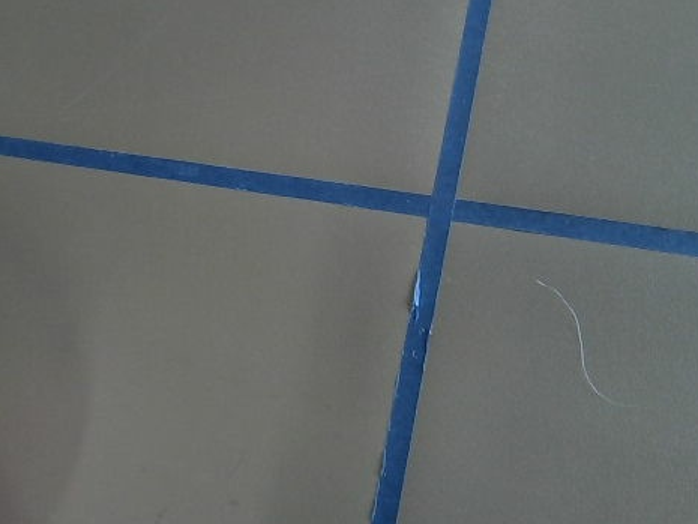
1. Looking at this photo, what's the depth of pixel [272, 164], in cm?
32.2
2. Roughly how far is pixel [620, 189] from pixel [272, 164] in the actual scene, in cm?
15.4
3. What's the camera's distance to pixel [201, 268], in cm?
31.8
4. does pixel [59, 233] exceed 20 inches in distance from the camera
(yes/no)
No.
